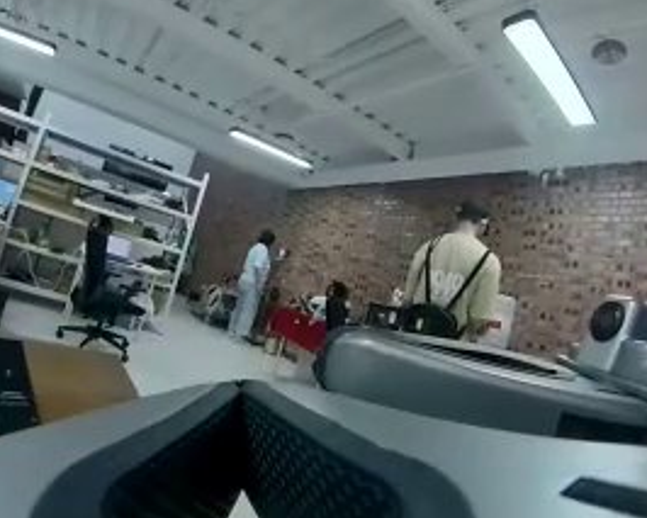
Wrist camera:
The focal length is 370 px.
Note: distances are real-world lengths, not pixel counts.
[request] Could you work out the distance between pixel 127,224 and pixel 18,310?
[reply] 1.39 m
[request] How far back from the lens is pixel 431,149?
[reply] 3.95 m
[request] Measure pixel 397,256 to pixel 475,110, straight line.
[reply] 1.64 m
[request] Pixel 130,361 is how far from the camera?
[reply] 2.83 m
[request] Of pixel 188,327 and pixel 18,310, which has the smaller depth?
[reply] pixel 18,310
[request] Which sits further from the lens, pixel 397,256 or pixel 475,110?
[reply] pixel 397,256
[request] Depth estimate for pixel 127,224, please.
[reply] 3.47 m
